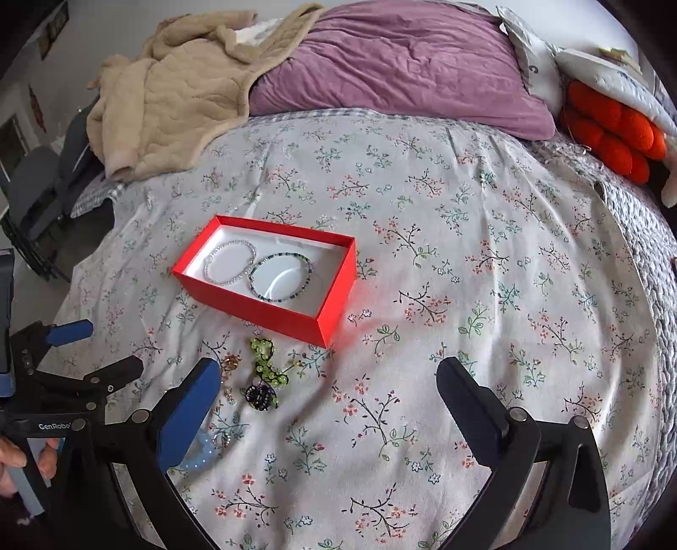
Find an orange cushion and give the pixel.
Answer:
[609, 127]

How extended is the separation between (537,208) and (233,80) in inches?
28.44

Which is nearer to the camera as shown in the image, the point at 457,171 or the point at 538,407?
the point at 538,407

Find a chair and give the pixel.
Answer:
(34, 191)

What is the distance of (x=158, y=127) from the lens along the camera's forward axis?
21.59 inches

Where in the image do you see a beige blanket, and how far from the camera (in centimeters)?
[169, 97], 54.9 centimeters

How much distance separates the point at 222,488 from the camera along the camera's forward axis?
163 millimetres

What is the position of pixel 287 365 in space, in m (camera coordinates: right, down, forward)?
(-0.041, 0.075, 0.235)

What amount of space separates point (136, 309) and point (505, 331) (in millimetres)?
458

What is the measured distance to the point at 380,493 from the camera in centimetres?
15.2

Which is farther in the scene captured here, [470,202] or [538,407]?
[470,202]

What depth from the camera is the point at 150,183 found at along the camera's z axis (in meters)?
0.504

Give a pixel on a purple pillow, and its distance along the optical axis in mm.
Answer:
(402, 72), 445 mm

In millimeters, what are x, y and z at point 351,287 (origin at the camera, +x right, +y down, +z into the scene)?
(22, 1, 279)

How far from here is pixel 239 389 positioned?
0.744 ft

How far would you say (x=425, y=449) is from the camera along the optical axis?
0.171 meters

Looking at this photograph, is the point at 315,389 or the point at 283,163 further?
the point at 283,163

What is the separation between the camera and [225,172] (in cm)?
43.3

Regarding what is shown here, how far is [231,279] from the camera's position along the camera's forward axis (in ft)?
0.858

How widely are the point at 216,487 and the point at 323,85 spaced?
2.503 ft

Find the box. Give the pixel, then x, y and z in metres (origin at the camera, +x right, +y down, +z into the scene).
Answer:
(262, 311), at (-0.061, 0.023, 0.227)

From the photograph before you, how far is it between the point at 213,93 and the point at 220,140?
0.185 meters
